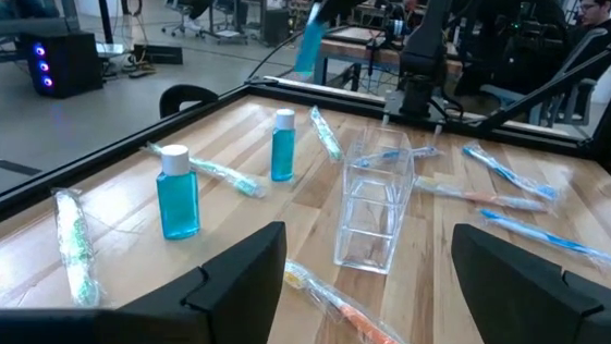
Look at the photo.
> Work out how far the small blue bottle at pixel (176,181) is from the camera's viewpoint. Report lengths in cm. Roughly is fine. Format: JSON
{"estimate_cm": 32}
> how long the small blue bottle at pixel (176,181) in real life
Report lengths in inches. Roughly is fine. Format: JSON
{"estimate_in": 4}
